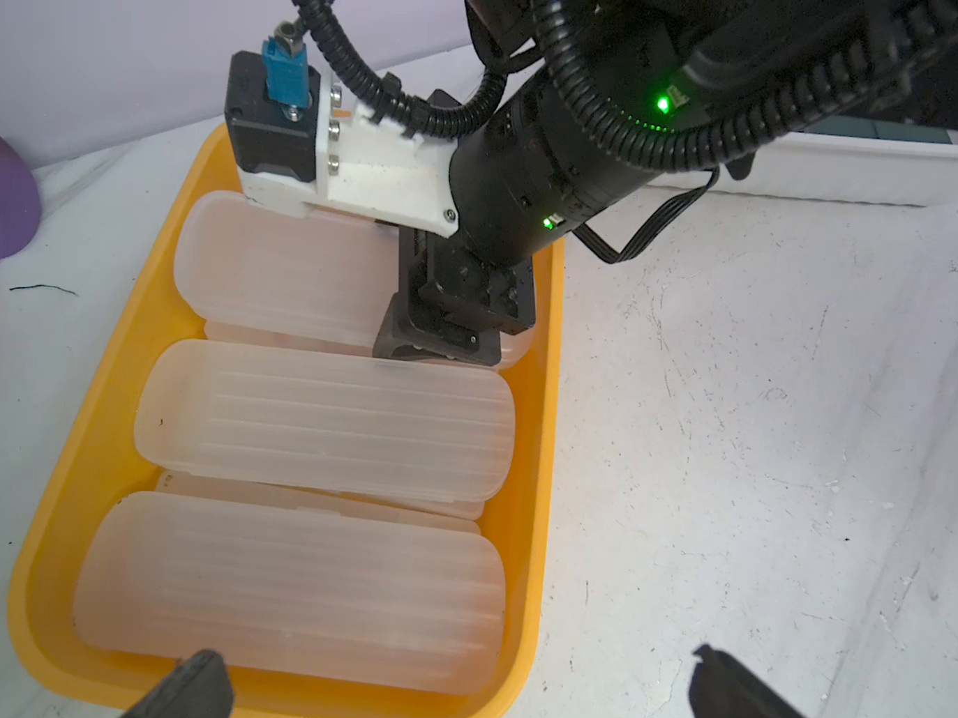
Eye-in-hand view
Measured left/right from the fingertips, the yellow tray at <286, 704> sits 8 centimeters left.
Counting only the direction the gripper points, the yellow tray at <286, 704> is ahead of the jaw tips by 7 centimeters.
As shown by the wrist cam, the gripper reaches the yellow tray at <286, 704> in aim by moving down.
